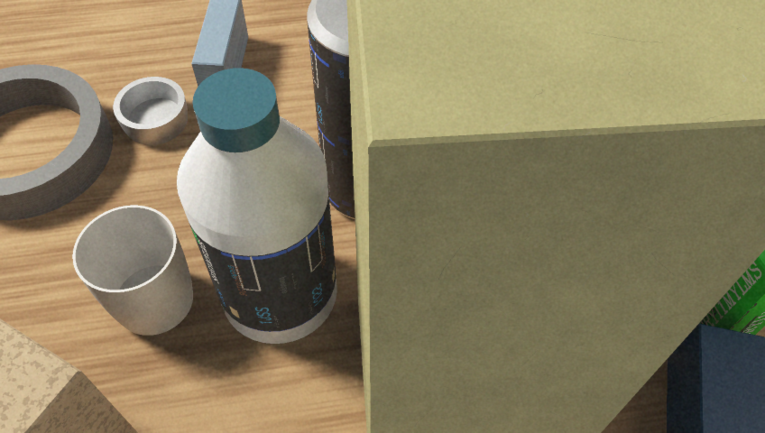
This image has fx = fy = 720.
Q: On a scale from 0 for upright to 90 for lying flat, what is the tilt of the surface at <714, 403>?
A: roughly 90°
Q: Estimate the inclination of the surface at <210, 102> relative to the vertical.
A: roughly 90°
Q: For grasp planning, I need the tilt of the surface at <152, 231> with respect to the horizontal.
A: roughly 88°
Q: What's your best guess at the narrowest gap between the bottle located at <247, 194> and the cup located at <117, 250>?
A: roughly 11 millimetres
